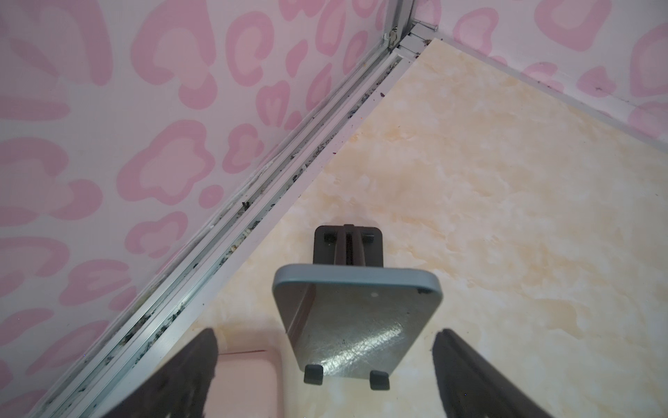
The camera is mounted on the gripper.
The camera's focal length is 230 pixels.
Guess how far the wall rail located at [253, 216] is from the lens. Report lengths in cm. 28.0 centimetres
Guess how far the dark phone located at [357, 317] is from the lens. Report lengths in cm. 11.3 centimetres
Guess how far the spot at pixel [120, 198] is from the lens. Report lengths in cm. 20.3 centimetres
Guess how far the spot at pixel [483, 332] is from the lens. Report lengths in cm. 21.4 centimetres
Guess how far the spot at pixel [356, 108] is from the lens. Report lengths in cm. 32.6 centimetres
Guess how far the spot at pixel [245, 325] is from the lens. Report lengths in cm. 22.6 centimetres
